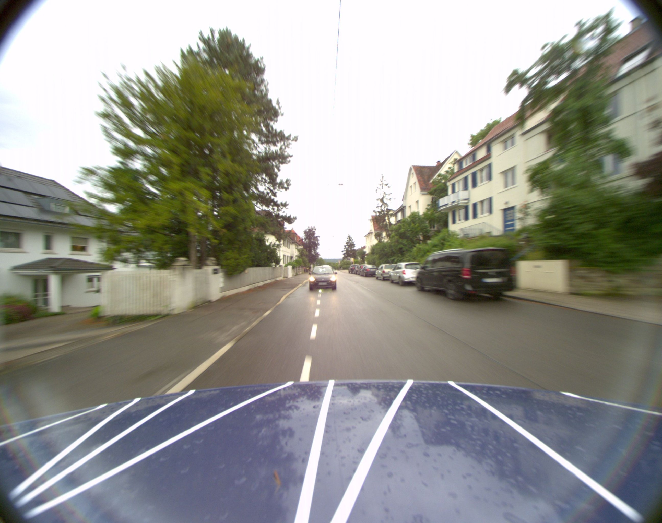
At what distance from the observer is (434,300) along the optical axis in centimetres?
918

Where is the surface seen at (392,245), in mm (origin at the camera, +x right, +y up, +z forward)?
(7246, 2274, 27790)

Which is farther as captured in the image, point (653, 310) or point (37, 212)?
point (37, 212)

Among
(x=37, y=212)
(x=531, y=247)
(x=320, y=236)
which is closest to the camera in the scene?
(x=531, y=247)

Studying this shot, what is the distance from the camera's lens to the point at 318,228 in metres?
69.9

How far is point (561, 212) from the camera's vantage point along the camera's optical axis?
28.3ft

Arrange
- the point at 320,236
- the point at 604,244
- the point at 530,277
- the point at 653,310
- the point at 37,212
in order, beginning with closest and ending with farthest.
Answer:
the point at 653,310, the point at 604,244, the point at 530,277, the point at 37,212, the point at 320,236

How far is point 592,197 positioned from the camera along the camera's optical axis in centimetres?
860

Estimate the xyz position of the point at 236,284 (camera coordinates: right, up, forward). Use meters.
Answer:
(-4.73, -1.02, 11.41)

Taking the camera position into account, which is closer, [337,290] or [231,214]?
[231,214]

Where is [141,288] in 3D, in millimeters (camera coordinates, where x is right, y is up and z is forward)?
(-5510, -701, 6710)

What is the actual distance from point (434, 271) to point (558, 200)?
513cm

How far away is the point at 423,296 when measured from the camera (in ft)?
34.0

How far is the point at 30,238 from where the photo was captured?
15.3 meters

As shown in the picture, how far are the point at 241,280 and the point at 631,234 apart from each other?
53.6 feet

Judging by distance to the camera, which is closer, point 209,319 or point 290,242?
point 209,319

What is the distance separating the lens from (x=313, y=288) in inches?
543

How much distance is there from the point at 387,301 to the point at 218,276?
6958mm

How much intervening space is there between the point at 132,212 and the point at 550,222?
15698 millimetres

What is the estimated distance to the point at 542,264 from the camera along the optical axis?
30.8ft

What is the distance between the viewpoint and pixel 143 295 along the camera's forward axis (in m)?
6.65

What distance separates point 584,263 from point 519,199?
1072 centimetres

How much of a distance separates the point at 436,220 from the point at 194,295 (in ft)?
107
